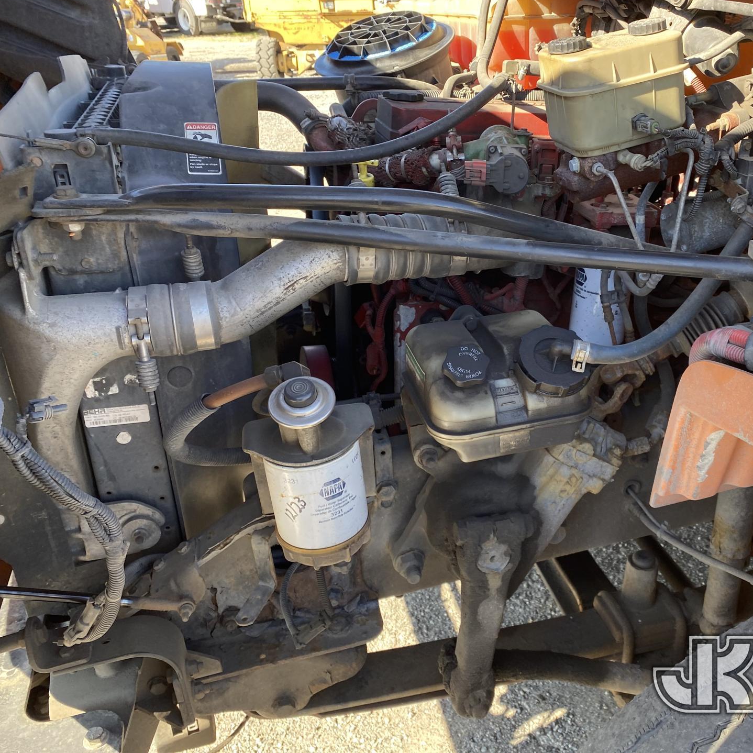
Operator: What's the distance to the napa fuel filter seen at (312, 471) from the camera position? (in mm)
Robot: About 1005 mm
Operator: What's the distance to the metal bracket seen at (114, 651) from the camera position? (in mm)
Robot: About 1092 mm
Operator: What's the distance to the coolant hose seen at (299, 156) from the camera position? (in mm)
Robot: About 1156 mm
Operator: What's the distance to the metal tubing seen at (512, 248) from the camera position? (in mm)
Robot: About 1060 mm
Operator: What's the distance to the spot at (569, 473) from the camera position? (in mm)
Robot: About 1168 mm
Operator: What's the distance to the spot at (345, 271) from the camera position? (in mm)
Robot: About 1069 mm
